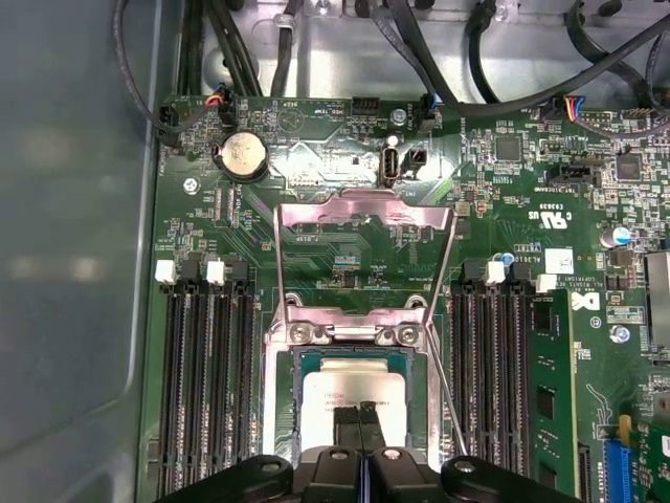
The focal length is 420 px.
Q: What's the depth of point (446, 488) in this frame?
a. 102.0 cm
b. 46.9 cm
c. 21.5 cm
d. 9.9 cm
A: d
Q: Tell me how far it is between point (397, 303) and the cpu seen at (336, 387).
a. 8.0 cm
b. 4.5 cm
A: b
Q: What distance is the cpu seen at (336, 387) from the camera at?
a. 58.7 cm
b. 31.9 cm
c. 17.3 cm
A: c
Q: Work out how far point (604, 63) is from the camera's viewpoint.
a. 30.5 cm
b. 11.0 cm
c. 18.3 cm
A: c
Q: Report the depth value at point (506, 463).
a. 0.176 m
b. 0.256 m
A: a
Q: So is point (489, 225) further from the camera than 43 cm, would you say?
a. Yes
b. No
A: b
